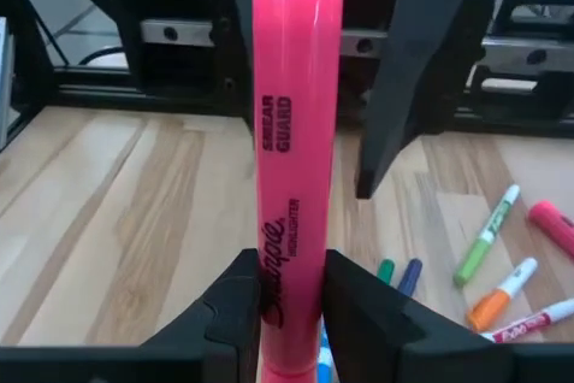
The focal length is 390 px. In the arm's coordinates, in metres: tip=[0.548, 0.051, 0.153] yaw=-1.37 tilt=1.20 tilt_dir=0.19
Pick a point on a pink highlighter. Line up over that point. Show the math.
Pink highlighter: at (296, 158)
Spot straight below the gripper: (290, 261)
Offset right in the picture ≈ -0.003 m
Offset up in the picture ≈ -0.003 m
Picture right, in the arm's axes = (cos(yaw), sin(yaw)) = (cos(-1.37), sin(-1.37)) = (0.199, -0.980)
Picture up, in the arm's axes = (-sin(yaw), cos(yaw)) = (0.980, 0.199)
Move = offset right × picture right + offset up × picture up = -0.003 × (0.199, -0.980) + (-0.003) × (0.980, 0.199) = (-0.004, 0.002) m
Goal = tip + move = (0.548, 0.051) + (-0.004, 0.002) = (0.544, 0.053) m
Length of the move = √((-0.004)² + 0.002²) = 0.004 m
Already lined up (within 0.02 m)? 0.004 < 0.02, so yes
